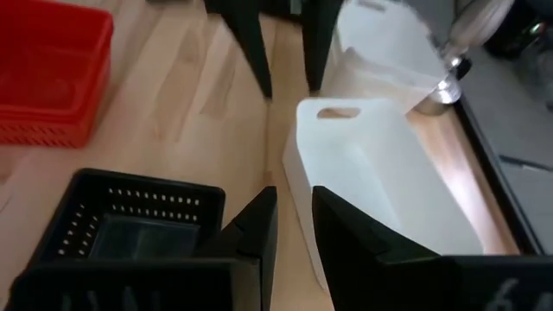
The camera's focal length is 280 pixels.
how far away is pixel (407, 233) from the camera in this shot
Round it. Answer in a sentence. Pixel (407, 233) sits about 13 inches away.
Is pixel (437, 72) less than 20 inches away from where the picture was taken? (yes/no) Yes.
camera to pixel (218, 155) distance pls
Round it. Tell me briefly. 13 inches.
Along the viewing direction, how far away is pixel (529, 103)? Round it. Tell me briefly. About 95 inches.
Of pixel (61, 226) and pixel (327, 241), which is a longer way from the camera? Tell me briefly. Farther: pixel (61, 226)
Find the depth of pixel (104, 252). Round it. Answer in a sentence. I'd say 9 inches.
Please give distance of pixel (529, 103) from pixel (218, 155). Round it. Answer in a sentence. I get 122 inches.
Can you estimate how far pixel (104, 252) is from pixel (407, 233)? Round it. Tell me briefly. Best guess: 12 inches.
